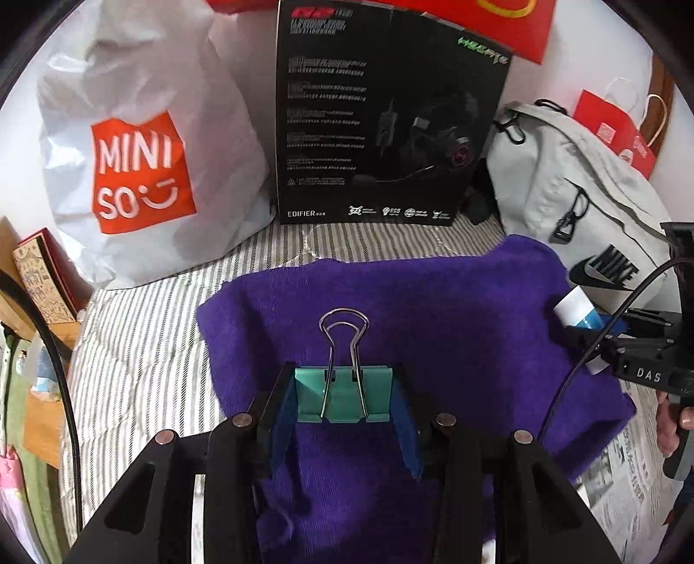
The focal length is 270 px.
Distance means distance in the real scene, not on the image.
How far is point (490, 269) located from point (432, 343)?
0.10m

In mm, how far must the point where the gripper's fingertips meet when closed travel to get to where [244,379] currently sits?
59

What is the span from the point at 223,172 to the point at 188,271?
0.371 ft

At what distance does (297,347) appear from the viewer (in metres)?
0.19

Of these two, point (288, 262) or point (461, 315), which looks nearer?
point (461, 315)

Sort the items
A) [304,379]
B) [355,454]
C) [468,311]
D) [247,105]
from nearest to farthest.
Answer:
[304,379]
[355,454]
[247,105]
[468,311]

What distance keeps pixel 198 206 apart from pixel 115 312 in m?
0.15

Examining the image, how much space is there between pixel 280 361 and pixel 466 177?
0.26 meters

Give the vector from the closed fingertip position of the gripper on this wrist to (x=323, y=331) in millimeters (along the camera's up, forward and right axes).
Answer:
(13, 63, -14)

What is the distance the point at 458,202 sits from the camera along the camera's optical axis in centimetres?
27.8

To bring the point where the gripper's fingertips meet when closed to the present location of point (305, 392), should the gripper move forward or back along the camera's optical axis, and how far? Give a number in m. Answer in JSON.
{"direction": "back", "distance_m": 0.023}

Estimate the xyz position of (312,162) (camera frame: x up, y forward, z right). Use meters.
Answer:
(0.127, 0.220, -0.027)

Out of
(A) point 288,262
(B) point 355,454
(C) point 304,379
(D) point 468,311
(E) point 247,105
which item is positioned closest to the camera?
(C) point 304,379

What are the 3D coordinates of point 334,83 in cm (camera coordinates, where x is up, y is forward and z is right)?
(17.3, 15.9, -0.7)

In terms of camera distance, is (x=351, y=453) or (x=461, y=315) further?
(x=461, y=315)

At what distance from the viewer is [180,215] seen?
157 mm

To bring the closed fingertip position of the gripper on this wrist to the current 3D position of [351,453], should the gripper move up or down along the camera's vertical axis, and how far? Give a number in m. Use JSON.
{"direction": "down", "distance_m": 0.060}

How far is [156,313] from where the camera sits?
7.80 inches

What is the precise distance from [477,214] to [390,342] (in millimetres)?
245

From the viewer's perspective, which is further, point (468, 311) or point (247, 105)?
point (468, 311)

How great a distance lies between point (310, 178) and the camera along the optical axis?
0.23 m

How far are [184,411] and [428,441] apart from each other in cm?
16.9

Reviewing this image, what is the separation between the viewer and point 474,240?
29.9 cm

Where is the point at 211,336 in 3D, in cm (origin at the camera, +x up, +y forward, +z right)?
(-2.3, 15.7, -8.5)

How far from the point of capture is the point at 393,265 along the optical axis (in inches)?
8.00

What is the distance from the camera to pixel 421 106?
181mm

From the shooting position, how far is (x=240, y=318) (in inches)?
6.53
